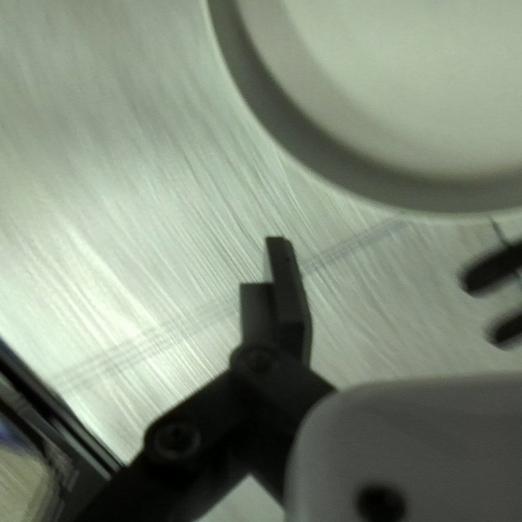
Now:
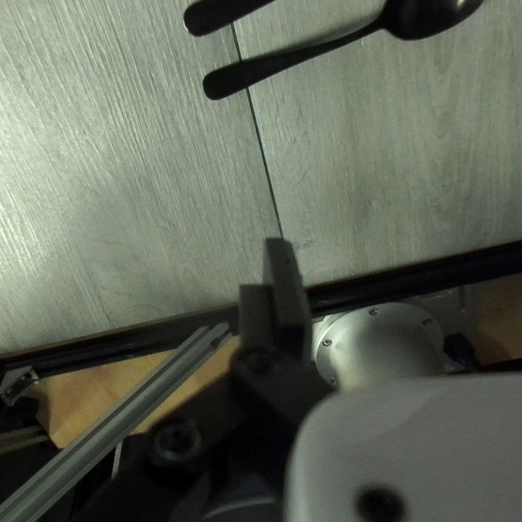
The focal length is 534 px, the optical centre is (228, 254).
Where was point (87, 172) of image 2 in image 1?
hidden
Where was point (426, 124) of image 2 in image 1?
out of view
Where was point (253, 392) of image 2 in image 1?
on the gripper
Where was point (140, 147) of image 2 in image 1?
hidden
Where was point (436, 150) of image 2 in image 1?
out of view
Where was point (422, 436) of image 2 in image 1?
on the gripper
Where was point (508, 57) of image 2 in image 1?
out of view
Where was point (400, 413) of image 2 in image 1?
on the gripper
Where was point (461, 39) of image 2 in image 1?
out of view
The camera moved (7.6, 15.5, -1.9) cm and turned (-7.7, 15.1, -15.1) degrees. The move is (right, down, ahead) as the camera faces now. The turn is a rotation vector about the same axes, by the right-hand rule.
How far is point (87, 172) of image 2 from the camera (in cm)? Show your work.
Match in image 1: hidden, so can't triangulate
Estimated depth ≈ 42.3 cm
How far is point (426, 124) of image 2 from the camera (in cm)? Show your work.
Match in image 1: out of view, so can't triangulate
Estimated depth ≈ 40.8 cm
